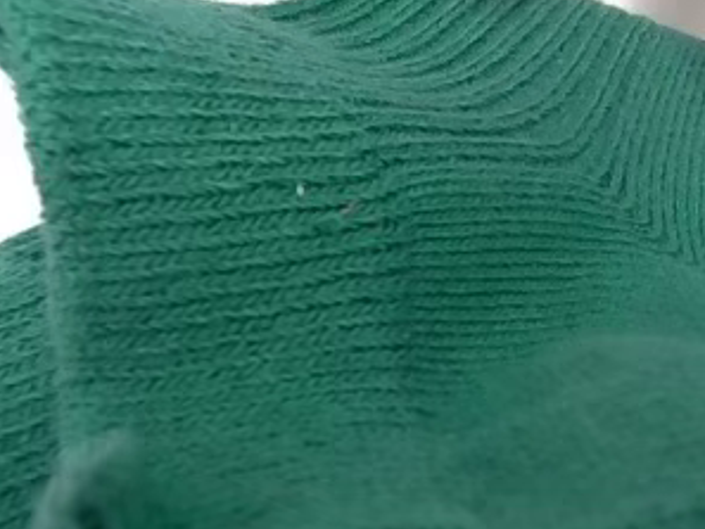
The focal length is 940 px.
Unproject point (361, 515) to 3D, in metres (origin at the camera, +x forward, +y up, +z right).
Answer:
(0.068, -0.018, 0.001)

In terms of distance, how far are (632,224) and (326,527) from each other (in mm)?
54

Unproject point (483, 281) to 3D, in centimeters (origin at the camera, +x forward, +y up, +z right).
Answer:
(9.1, -0.2, 1.3)

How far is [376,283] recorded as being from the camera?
0.085 m

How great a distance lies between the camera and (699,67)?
0.119 meters

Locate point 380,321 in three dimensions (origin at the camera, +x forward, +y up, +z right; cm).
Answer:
(8.4, -0.5, 0.3)

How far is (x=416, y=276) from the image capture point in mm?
87

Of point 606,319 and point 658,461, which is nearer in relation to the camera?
point 658,461

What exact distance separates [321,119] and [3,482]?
0.039 m

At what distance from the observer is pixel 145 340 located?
0.076 m

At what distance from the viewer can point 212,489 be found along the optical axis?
0.071m

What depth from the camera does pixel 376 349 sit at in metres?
0.082

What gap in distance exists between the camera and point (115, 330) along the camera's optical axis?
0.076 metres

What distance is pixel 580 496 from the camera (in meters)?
0.067

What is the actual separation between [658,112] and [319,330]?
5.8cm

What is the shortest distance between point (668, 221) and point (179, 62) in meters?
0.056

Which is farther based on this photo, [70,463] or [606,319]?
[606,319]

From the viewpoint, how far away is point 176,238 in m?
0.078

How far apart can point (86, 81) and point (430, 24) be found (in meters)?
0.050
